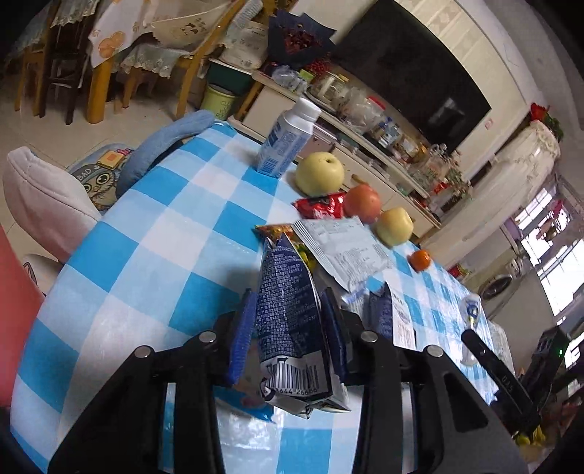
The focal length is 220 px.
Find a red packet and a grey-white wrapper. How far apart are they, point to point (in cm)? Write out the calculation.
Red packet: at (321, 206), depth ≈ 32.5 cm
Grey-white wrapper: at (343, 251), depth ≈ 23.4 cm
Difference in the image plane ≈ 6.2 cm
Depth difference = 32.5 - 23.4 = 9.1 cm
Straight-line distance = √(difference in the image plane² + depth difference²) = √(6.2² + 9.1²) = 11.0 cm
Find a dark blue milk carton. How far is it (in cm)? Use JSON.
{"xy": [288, 328], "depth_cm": 10.6}
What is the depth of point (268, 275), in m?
0.138
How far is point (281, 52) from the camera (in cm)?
94.6
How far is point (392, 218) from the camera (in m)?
0.408
